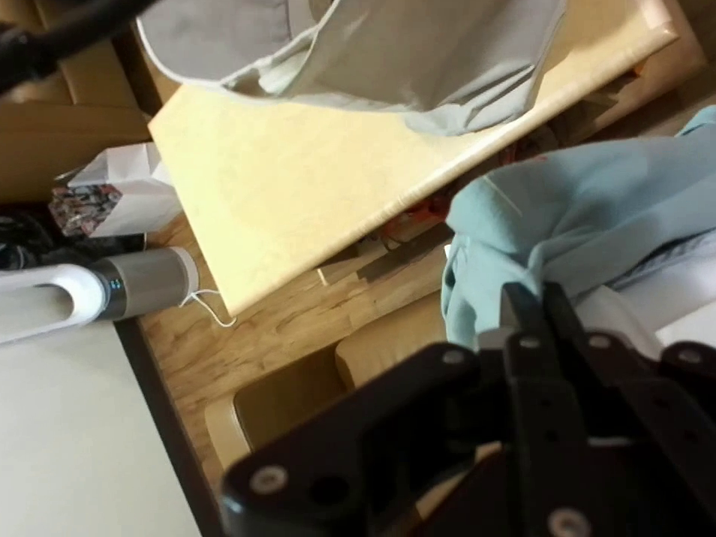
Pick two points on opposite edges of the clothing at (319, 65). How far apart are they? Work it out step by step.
Physical size ≈ 47.3 cm
Edges: (158, 65), (541, 65)
Apparent size = 541 − 158 = 383 px
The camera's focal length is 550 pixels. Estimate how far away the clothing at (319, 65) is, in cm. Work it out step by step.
Distance from the camera = focal length × physical size / apparent size = 550 × 47.3 / 383 = 67.9 cm
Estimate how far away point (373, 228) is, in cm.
101.2
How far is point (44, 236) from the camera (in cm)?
190.0
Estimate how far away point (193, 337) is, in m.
2.241
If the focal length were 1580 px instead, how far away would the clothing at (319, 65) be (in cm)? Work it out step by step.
Distance from the camera = focal length × physical size / apparent size = 1580 × 47.3 / 383 = 195.1 cm
